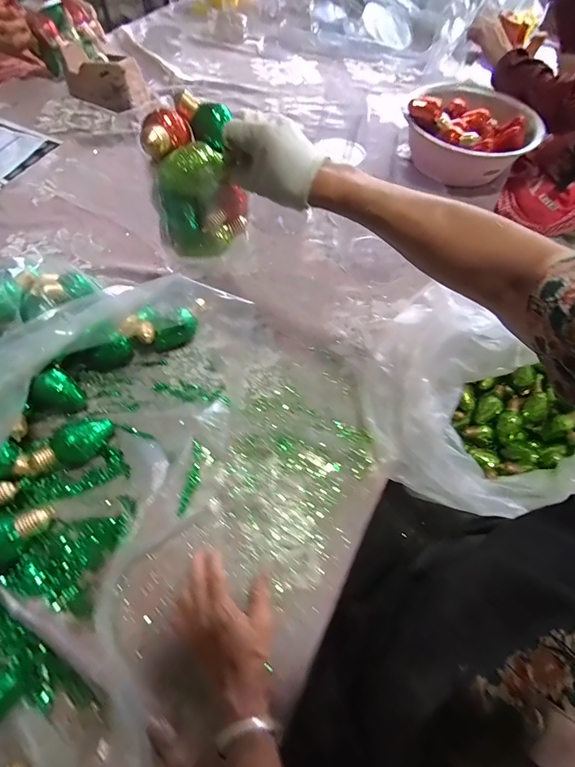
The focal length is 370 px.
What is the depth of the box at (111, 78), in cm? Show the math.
Opposite edges: (64, 70), (148, 90)
Real size ~ 21.1 cm
Size in the image = sqrt((148 - 64)**2 + (90 - 70)**2) = 86 px
Distance from the camera = focal length * real size / size in the image = 370 * 21.1 / 86 = 90.8 cm
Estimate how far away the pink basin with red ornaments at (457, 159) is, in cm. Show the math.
Opposite edges: (408, 133), (546, 133)
Real size ~ 30.3 cm
Size in the image = 546 - 408 = 138 px
Distance from the camera = focal length * real size / size in the image = 370 * 30.3 / 138 = 81.2 cm
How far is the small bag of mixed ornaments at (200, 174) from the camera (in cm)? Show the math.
Opposite edges: (180, 90), (212, 256)
Real size ~ 20.5 cm
Size in the image = sqrt((212 - 180)**2 + (256 - 90)**2) = 169 px
Distance from the camera = focal length * real size / size in the image = 370 * 20.5 / 169 = 44.9 cm
